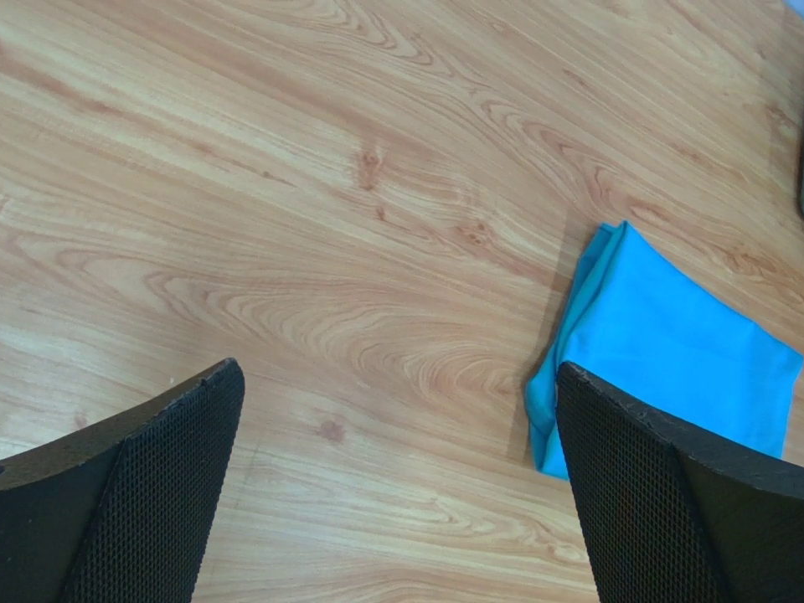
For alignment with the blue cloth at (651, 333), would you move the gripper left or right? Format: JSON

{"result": "right"}

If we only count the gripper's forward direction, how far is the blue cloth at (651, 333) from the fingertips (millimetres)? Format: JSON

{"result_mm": 173}

